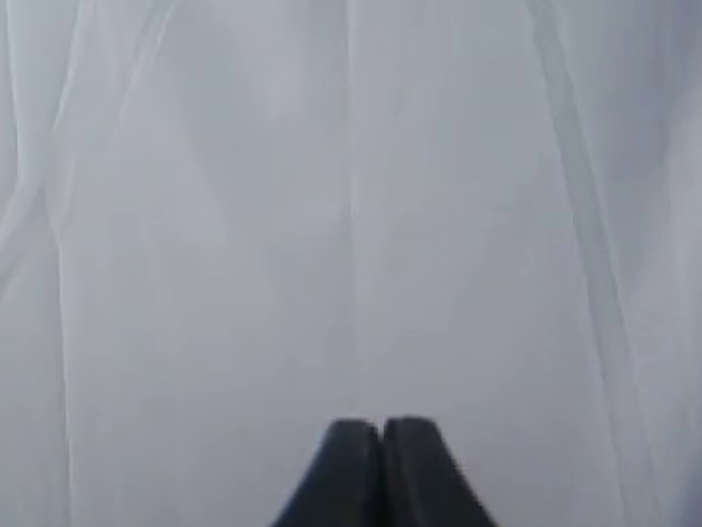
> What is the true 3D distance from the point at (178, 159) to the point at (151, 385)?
0.188 m
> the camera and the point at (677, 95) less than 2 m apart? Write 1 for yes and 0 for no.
1
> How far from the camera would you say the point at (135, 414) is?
0.801 m
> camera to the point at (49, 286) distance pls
0.797 m
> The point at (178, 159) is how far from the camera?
0.782 m
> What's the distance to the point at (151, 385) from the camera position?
0.798 m
